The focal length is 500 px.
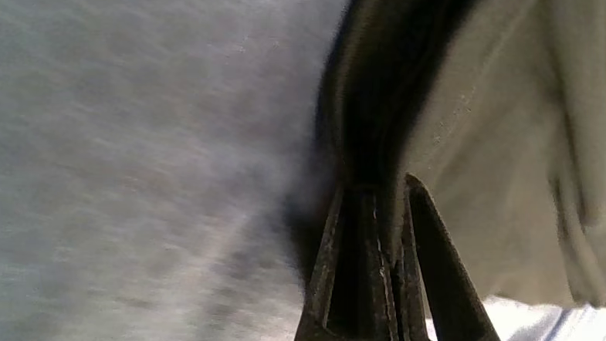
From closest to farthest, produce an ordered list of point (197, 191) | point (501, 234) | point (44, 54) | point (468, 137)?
point (44, 54) → point (197, 191) → point (468, 137) → point (501, 234)

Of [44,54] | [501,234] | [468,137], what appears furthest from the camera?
[501,234]

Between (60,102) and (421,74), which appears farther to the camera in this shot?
(421,74)

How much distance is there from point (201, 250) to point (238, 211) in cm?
1.0

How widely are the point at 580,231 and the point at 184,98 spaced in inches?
10.08

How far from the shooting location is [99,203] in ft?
0.27

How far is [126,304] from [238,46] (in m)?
0.05

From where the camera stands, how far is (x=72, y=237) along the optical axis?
0.267 feet

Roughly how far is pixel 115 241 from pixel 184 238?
13 mm

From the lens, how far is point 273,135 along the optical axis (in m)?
0.10

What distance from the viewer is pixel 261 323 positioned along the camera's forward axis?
126mm

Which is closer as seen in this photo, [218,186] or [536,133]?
[218,186]

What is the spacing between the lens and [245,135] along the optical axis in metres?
0.09

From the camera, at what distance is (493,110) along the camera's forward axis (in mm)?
158

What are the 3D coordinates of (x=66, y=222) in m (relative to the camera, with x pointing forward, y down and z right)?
(0.080, 0.008, -0.037)

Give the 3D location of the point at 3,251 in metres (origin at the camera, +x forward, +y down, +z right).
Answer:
(0.077, 0.012, -0.044)

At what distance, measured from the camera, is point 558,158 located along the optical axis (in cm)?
20.3

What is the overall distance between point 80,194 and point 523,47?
0.13 metres

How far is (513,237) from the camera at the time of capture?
0.690 ft

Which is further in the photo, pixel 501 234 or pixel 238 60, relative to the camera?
pixel 501 234

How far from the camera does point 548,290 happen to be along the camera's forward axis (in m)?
0.29

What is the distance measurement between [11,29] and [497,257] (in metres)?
0.20

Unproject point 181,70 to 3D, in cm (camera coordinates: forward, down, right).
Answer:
(8.1, -1.5, -1.9)
